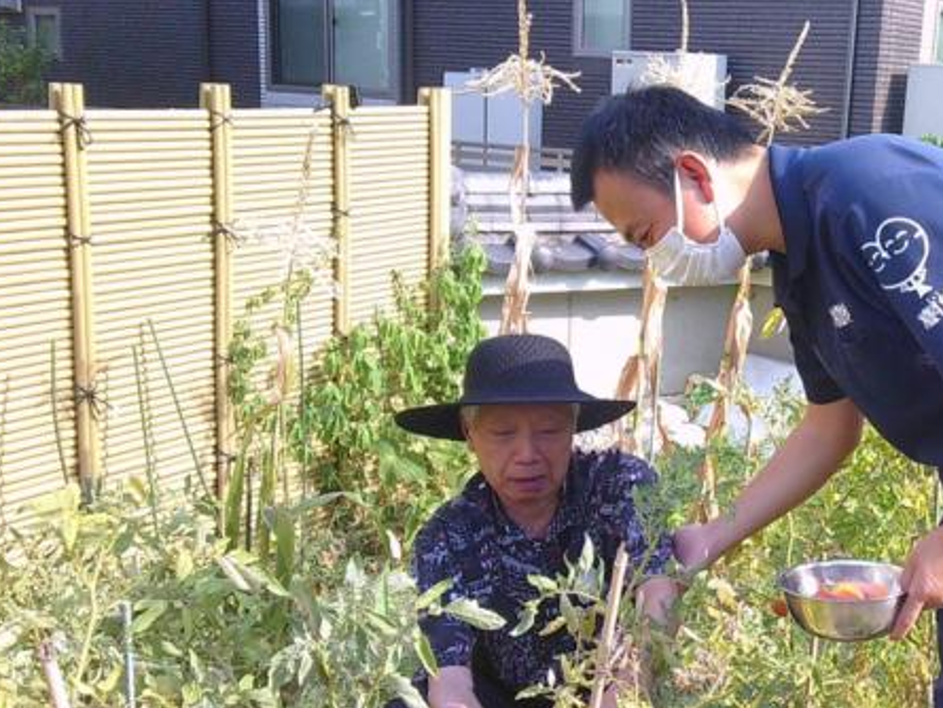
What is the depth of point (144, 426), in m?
1.759
